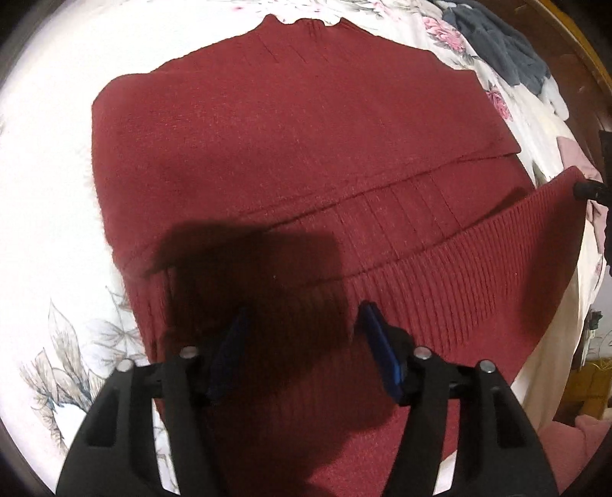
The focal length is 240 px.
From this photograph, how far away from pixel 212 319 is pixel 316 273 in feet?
0.204

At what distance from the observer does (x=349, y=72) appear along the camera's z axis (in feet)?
0.604

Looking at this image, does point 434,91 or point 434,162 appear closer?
point 434,162

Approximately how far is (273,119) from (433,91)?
222mm

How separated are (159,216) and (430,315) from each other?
0.580ft

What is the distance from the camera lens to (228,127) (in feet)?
0.453

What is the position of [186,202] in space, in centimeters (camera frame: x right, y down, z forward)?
(-6.9, -2.8, 11.8)

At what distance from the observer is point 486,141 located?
0.213m

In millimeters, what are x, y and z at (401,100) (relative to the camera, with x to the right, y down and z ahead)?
(95, -155, 190)

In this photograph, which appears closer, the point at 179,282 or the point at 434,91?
the point at 179,282

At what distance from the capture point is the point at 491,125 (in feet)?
0.751

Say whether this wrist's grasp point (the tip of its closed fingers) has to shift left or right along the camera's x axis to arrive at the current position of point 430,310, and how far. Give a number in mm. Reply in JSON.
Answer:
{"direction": "right", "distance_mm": 81}

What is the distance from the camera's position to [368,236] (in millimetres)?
138

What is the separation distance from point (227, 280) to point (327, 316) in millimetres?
57

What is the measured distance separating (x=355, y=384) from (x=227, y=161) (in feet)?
0.507

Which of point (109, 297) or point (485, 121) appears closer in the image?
point (109, 297)

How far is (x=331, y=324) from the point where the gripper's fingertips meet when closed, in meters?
0.015

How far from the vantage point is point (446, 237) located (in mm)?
152

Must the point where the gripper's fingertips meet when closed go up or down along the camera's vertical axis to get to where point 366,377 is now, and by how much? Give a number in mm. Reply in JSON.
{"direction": "down", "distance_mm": 40}

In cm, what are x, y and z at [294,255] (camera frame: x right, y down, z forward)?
(-0.8, 0.2, 13.0)

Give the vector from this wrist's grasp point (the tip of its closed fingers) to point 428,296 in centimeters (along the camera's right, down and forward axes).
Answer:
(7.8, -0.6, 0.6)

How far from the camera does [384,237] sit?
14.0 cm

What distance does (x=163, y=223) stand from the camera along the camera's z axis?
0.364 feet

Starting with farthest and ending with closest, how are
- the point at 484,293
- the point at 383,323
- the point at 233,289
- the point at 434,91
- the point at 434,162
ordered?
the point at 434,91
the point at 434,162
the point at 484,293
the point at 233,289
the point at 383,323

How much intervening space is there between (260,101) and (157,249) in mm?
129

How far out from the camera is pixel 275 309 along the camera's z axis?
0.398 ft

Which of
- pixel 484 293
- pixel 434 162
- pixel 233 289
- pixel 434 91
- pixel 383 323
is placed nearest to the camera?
pixel 383 323
